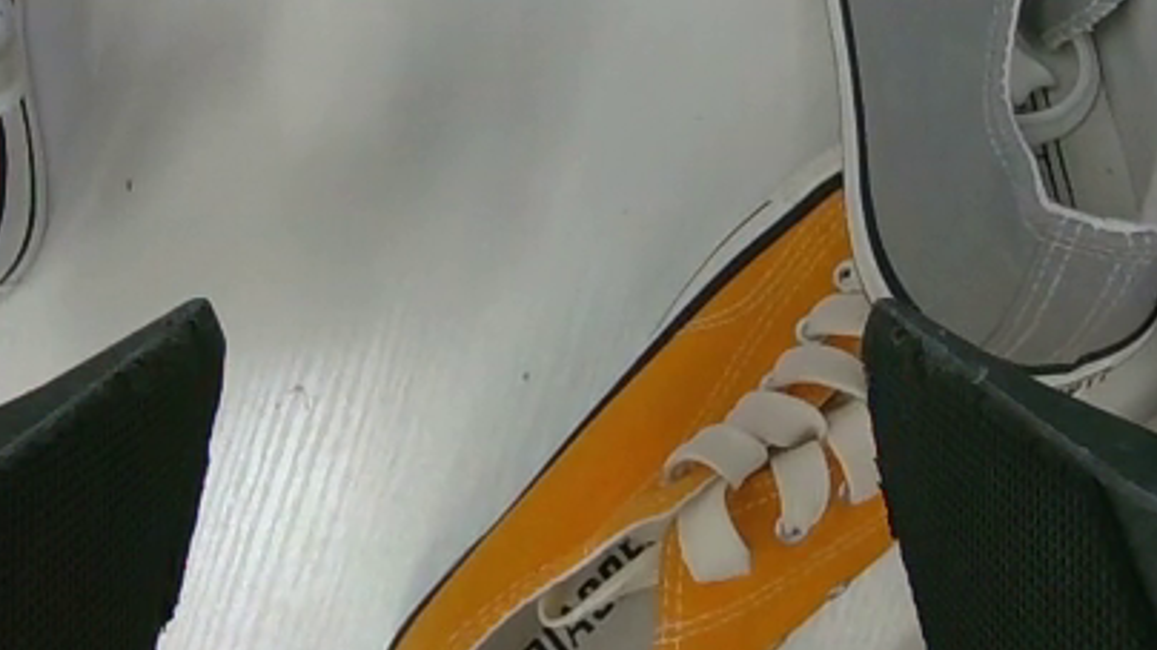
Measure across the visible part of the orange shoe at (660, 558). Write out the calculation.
Physical size ≈ 6.6 cm
Edges: (550, 465), (769, 649)
Size in the image = √((769 - 550)² + (649 - 465)²) = 286 px
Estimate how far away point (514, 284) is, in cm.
32.6
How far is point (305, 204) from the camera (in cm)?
33.7
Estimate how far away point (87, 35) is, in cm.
35.4
